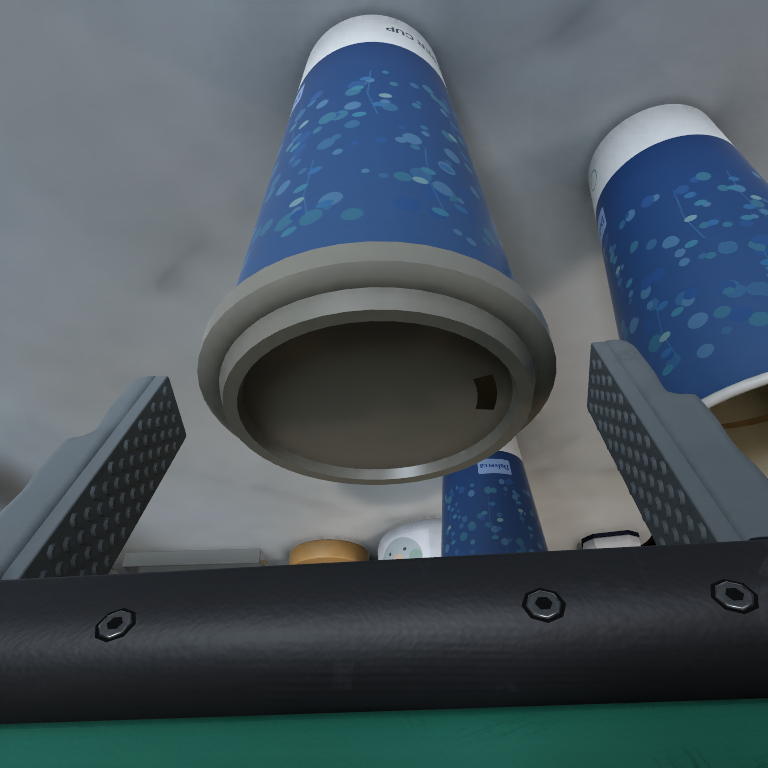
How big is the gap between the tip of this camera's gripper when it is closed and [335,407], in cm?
1.3

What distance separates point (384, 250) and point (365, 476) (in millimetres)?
83

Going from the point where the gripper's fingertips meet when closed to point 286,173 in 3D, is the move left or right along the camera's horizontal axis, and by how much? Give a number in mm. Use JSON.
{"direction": "left", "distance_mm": 26}

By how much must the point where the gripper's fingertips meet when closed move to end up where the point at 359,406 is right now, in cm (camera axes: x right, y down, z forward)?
(-0.5, 0.4, -0.4)

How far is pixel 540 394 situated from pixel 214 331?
84mm

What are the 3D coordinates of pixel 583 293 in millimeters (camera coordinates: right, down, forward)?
(117, -53, 357)

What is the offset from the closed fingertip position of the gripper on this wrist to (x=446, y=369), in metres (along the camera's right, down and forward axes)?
(0.017, -0.005, -0.016)

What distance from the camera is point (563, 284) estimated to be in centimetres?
35.1

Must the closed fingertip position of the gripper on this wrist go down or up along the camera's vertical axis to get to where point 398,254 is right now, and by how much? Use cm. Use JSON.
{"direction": "up", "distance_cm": 2.9}

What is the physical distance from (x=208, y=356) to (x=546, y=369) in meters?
0.08

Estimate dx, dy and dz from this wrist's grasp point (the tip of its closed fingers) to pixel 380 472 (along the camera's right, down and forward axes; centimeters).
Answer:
(0.1, 2.5, 2.3)

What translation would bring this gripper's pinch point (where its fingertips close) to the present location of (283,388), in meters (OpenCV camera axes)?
(-0.024, -0.001, -0.011)

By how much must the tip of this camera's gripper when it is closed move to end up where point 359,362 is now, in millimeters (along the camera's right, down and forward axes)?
(-4, -7, -19)

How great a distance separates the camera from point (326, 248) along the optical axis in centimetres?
12.9

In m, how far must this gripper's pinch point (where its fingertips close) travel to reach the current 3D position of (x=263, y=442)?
0.04

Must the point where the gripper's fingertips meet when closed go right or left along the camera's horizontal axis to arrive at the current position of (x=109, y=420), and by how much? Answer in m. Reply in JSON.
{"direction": "left", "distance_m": 0.063}

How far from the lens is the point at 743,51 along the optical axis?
0.25 metres

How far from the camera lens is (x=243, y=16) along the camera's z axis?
0.23 meters

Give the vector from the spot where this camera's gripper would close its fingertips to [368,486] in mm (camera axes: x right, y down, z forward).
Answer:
(-12, 90, 384)

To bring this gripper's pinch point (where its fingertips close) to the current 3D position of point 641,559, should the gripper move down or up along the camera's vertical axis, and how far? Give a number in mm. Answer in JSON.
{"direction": "down", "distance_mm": 19}
